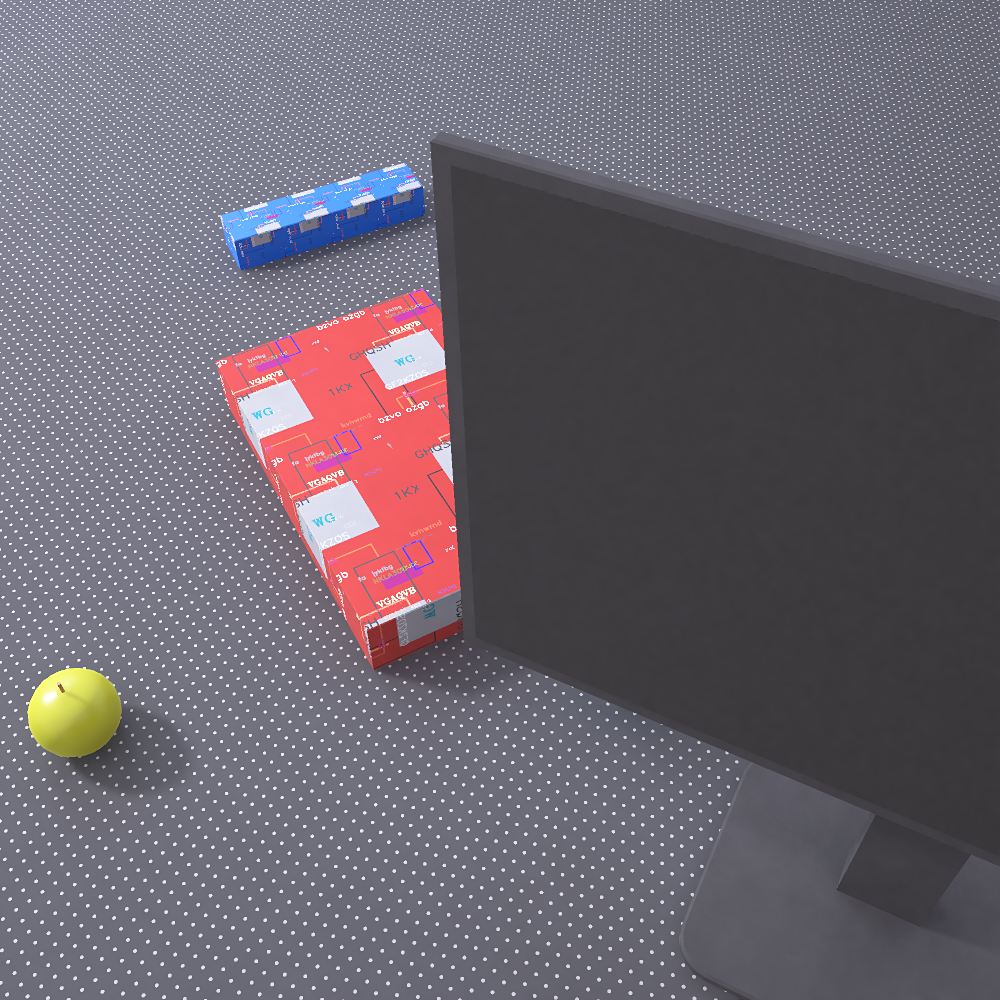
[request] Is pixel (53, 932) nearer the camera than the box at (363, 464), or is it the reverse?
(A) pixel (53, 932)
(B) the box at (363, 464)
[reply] (A)
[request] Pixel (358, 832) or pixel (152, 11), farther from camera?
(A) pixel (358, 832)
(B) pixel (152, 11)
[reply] (B)
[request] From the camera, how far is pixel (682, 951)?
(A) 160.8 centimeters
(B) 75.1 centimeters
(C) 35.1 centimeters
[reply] (B)
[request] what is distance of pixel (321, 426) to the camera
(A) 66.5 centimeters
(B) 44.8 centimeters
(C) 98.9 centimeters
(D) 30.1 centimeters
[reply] (C)
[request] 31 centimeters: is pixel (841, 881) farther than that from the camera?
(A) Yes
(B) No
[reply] (A)
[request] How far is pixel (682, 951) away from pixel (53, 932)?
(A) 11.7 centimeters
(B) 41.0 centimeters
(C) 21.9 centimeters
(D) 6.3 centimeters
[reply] (B)
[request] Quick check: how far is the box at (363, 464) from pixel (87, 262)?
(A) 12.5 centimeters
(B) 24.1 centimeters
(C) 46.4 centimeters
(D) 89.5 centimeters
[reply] (C)
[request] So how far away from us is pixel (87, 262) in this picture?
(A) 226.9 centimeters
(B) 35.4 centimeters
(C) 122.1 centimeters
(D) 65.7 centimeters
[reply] (C)
